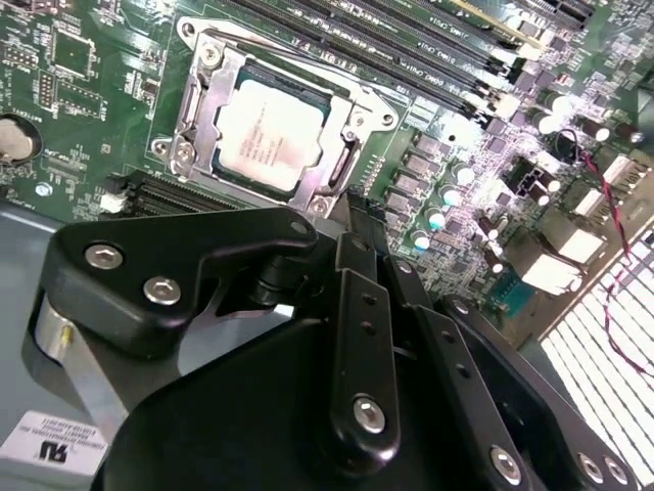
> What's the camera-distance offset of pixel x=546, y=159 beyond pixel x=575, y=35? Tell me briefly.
Close to 1.1 inches.
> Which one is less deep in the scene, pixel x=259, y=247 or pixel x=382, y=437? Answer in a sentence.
The closer one is pixel x=382, y=437.
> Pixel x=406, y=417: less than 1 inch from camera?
Nope
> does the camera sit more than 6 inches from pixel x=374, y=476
Nope
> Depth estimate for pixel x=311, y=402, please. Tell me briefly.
Looks like 2.7 inches.
